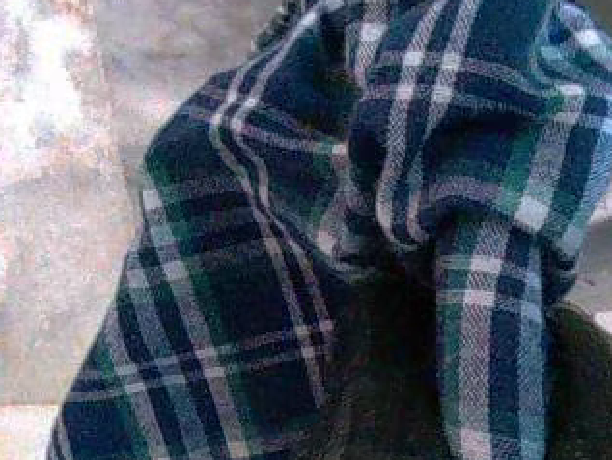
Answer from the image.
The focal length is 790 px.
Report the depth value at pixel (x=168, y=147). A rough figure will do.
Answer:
The camera is 12 cm from pixel (x=168, y=147).
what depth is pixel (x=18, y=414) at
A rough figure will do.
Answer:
Approximately 80 cm.
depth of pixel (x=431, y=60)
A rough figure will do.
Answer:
Maybe 8 cm.
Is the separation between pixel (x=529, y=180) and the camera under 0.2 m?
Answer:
yes
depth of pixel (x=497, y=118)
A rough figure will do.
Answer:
It's about 7 cm away.
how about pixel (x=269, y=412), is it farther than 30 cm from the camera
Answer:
no
